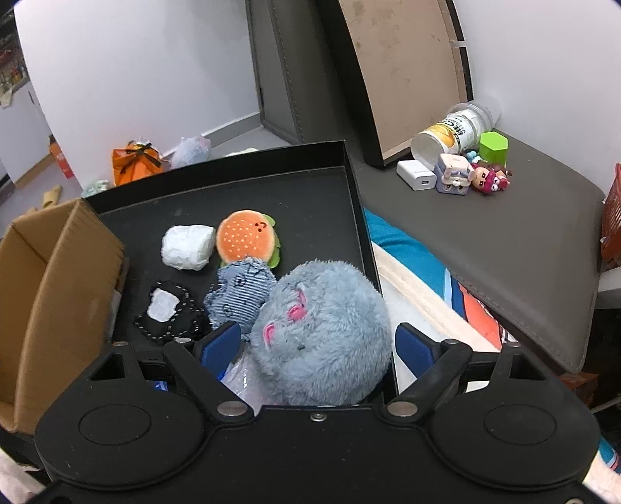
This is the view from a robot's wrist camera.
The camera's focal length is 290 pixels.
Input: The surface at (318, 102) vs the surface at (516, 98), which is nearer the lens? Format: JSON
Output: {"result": "surface at (318, 102)"}
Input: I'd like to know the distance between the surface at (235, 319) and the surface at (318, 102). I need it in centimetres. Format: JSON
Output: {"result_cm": 30.0}
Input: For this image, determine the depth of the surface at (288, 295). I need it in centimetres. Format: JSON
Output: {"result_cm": 16.4}
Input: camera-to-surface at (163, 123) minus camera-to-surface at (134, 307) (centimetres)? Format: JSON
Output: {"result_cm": 77.0}
